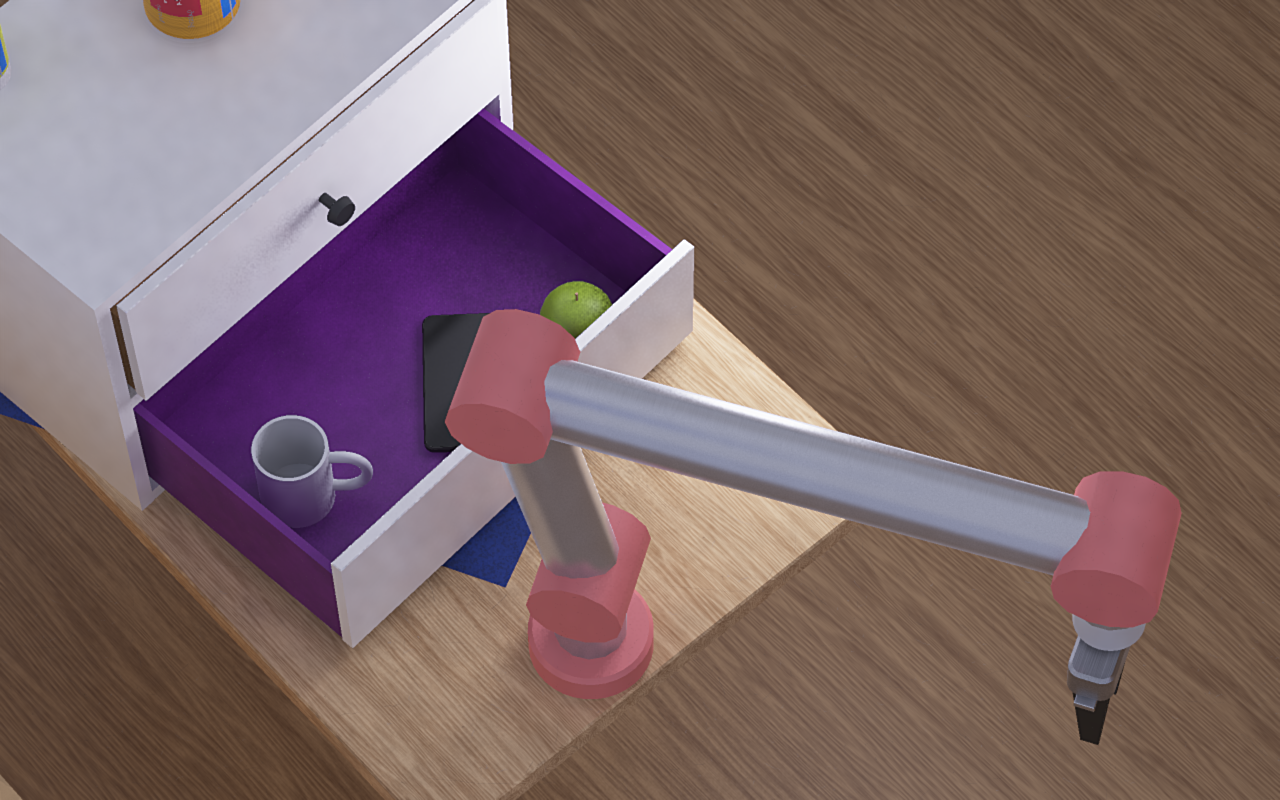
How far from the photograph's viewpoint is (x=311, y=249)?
3223mm

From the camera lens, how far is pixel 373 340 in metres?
3.370

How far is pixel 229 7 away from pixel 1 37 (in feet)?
0.642

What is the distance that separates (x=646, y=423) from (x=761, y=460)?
0.307ft

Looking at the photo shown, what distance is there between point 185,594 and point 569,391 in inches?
47.46

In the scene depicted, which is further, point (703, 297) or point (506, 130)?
point (703, 297)

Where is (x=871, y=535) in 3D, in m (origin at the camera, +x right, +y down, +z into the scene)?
(0.251, 0.147, 3.993)

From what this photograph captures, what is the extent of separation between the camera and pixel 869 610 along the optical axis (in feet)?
12.941

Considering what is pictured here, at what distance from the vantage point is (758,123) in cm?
428.4

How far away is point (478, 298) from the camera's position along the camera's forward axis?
3394mm

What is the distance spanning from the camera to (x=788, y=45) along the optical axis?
4343mm

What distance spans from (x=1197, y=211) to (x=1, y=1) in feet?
4.698

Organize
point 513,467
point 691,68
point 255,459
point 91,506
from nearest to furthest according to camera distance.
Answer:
point 513,467 → point 255,459 → point 91,506 → point 691,68

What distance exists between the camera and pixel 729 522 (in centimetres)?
328.8

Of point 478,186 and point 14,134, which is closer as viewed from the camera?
point 14,134

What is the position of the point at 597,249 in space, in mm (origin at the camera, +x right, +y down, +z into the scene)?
(-39, -138, 3380)

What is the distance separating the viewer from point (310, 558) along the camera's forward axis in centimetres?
312.8
